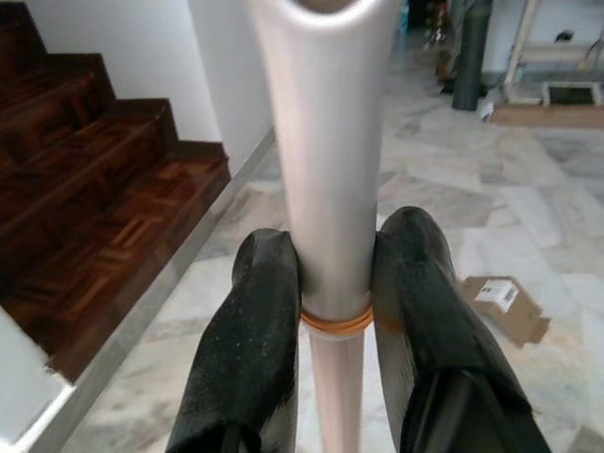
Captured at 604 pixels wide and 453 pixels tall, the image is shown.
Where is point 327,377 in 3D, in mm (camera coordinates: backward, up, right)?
(-125, -50, 7)

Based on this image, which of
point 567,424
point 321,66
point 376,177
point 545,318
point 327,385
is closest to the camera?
point 321,66

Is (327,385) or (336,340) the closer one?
(336,340)

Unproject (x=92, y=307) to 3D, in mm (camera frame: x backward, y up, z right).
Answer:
(-862, -186, -477)

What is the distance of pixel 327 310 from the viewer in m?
0.098

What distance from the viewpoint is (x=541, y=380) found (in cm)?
82.5

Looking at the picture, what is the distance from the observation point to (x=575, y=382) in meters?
0.816

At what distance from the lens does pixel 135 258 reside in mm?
983

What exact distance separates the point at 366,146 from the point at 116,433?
0.964m

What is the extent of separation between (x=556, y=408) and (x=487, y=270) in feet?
1.246

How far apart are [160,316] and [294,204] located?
106.7cm

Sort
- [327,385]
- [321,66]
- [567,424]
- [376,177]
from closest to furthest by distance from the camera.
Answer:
1. [321,66]
2. [376,177]
3. [327,385]
4. [567,424]

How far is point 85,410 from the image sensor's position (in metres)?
0.843

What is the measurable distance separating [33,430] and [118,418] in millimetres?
152

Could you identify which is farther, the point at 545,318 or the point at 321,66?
the point at 545,318

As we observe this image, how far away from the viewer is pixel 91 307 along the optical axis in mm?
861

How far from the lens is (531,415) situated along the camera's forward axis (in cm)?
8.0

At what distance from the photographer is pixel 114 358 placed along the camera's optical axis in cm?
90.9

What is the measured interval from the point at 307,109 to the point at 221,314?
40 millimetres

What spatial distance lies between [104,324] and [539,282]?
1.091 meters

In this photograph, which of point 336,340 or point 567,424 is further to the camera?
point 567,424

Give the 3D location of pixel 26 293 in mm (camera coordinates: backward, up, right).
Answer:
(-896, -163, -651)

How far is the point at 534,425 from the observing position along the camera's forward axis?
0.079 metres
